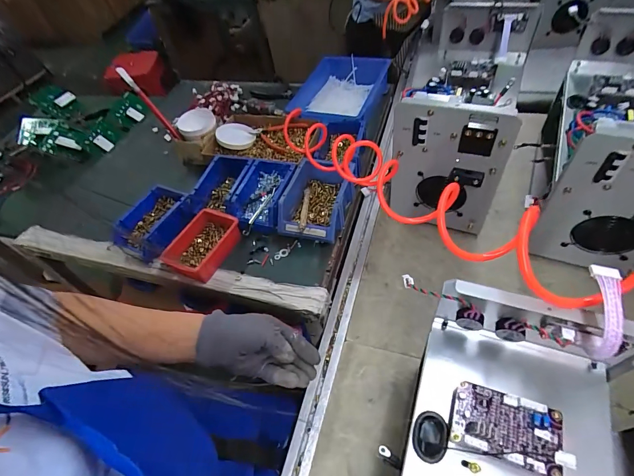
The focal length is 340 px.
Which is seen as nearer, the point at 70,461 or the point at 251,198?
the point at 70,461

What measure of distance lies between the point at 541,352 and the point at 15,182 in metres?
1.433

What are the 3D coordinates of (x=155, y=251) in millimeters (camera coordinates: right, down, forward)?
(-328, 27, 698)

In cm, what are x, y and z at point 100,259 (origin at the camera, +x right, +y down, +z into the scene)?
(-47.3, 4.7, 74.9)

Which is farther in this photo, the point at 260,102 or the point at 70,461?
the point at 260,102

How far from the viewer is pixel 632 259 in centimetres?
53.4

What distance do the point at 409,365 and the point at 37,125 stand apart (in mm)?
1413

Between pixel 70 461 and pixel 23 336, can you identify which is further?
pixel 23 336

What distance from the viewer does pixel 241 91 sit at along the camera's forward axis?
1121 millimetres

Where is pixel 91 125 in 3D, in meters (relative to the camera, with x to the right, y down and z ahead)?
(-0.833, -0.414, 1.265)

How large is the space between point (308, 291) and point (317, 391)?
171mm

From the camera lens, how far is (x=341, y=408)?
538 mm

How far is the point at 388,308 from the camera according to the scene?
2.038 ft

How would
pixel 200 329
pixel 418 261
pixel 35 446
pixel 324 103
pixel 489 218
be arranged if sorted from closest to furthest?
pixel 35 446 → pixel 200 329 → pixel 418 261 → pixel 489 218 → pixel 324 103

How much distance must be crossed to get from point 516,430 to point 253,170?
0.650m

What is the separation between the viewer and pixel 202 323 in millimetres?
405

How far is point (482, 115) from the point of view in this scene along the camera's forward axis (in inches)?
19.18

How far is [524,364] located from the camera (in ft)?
1.335

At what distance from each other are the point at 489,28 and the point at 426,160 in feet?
1.141

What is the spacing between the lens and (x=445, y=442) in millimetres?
342

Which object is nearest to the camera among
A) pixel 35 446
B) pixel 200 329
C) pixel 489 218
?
pixel 35 446

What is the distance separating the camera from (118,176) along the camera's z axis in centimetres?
106.2

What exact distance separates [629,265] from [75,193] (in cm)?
139.3
